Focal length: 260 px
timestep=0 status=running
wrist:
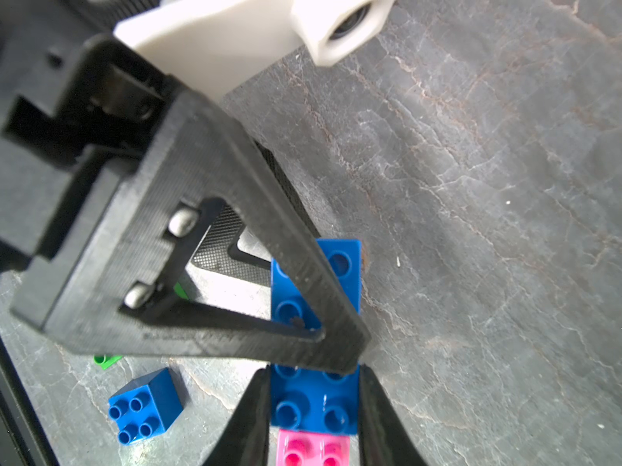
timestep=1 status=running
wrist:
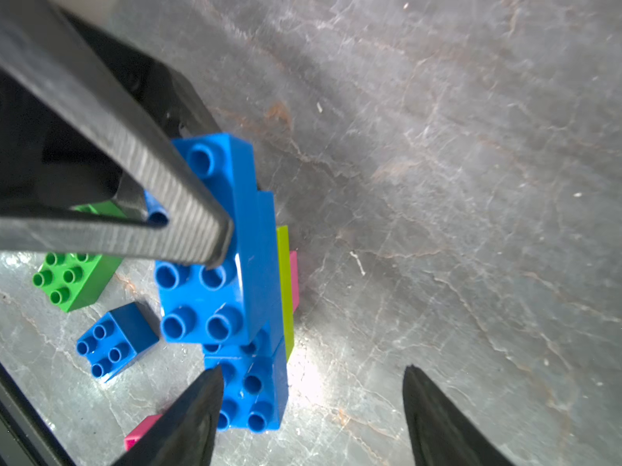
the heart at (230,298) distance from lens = 8.5 centimetres
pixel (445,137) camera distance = 14.9 centimetres
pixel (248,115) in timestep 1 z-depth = 16.6 centimetres
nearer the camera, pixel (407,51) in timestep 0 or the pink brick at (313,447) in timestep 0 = the pink brick at (313,447) in timestep 0
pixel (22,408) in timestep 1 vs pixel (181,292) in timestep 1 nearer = pixel (181,292) in timestep 1
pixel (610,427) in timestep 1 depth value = 14.2 centimetres
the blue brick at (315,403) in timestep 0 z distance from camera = 8.9 centimetres
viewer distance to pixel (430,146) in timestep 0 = 15.9 centimetres
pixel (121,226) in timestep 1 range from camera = 7.3 centimetres
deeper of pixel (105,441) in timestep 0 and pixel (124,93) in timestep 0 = pixel (105,441) in timestep 0
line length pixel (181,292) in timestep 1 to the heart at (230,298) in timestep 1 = 1.7 centimetres
